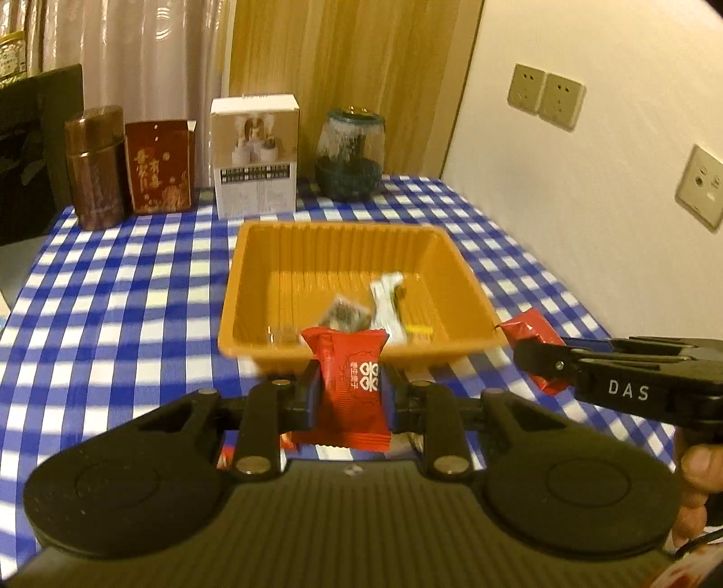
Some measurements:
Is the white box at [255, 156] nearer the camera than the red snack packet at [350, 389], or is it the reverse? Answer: red snack packet
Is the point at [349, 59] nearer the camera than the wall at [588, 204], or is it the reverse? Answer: wall at [588, 204]
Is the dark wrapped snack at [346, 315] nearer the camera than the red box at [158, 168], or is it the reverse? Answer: dark wrapped snack
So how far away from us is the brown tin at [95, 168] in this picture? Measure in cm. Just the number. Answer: 38.1
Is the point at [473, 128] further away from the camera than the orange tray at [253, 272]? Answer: Yes
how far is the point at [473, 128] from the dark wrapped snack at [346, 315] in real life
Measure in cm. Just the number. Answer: 55.2
